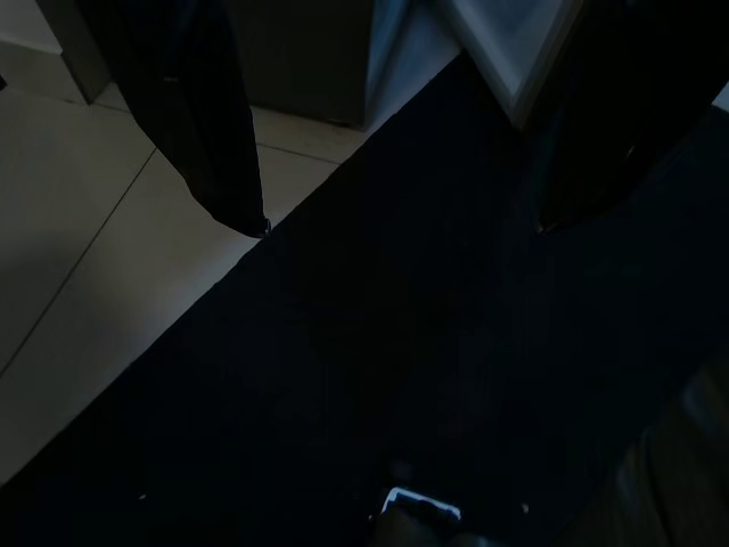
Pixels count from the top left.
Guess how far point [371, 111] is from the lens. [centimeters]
~86.5 cm.

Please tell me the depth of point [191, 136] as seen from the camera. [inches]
~3.0 in.

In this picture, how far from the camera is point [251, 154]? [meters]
~0.091 m.

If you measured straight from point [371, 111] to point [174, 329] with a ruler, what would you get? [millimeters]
~519 mm.

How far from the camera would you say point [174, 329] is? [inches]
~27.9 in.

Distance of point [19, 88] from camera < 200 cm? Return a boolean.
True

